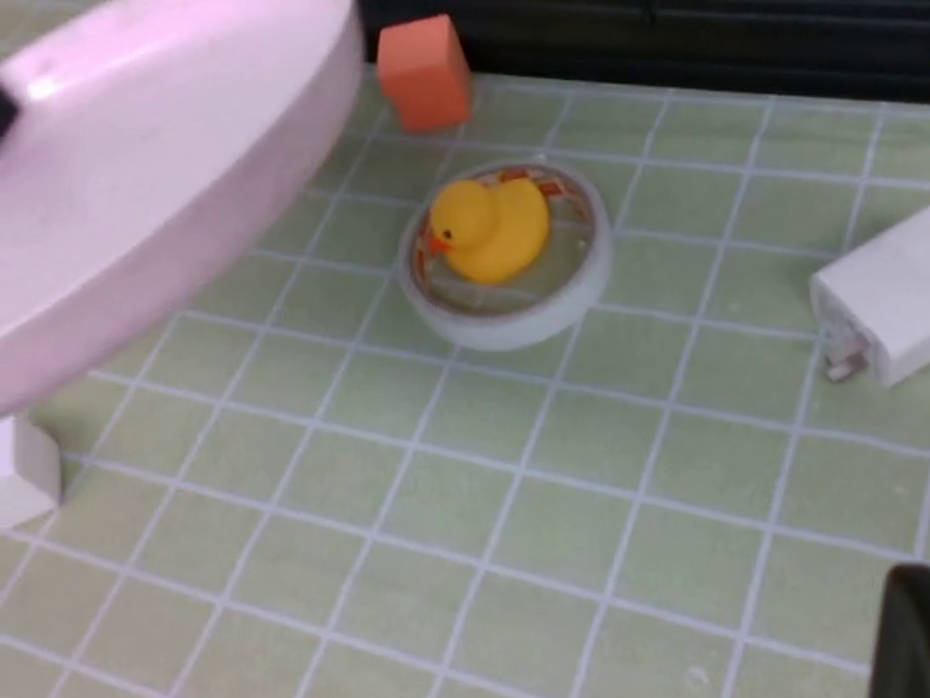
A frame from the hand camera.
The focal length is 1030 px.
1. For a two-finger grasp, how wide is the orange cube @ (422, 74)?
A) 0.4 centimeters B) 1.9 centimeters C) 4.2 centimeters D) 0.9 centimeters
C
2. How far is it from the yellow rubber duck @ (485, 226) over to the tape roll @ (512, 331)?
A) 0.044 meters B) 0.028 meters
A
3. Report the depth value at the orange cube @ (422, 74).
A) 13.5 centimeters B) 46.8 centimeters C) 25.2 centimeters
B
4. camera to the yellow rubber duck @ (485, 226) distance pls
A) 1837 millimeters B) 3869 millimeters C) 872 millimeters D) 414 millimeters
D
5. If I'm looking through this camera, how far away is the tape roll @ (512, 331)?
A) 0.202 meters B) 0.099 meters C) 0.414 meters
C
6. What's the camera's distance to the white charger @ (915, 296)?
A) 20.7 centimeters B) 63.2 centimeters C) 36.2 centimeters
C
